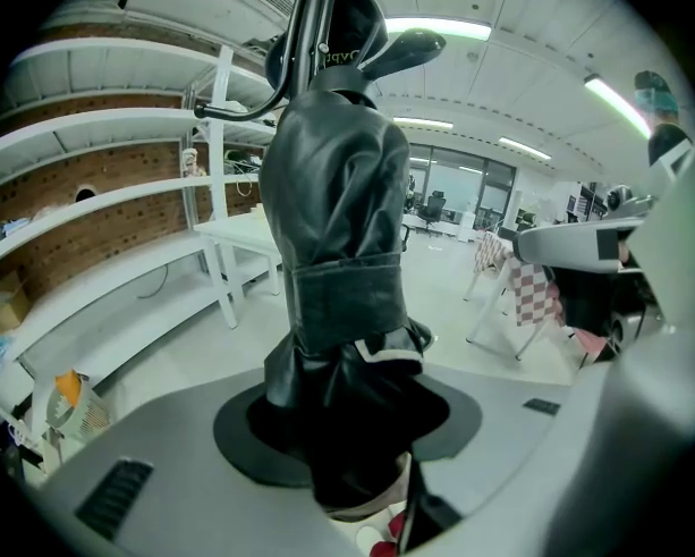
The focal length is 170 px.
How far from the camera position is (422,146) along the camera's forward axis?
390.7cm

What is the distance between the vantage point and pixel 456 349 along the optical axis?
3.679ft

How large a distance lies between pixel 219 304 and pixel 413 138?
5.728 metres

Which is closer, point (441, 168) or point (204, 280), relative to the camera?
point (204, 280)

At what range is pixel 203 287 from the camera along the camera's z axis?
114.6cm

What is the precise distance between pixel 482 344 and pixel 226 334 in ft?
6.485

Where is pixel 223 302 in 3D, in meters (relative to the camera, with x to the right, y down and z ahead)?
(-0.821, 0.162, 0.988)

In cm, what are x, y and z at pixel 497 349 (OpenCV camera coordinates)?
(122.8, 59.0, 109.4)

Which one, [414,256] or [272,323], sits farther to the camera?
[414,256]

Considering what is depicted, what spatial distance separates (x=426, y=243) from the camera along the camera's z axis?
3588 millimetres

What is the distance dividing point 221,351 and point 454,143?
6.220 m

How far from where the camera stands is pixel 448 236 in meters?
4.550

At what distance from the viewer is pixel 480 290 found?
1932mm

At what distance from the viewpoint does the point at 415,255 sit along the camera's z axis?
279.2 cm

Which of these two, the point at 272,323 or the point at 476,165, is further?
the point at 476,165

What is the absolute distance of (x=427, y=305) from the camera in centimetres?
159.8

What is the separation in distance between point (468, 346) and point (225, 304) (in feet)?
5.969
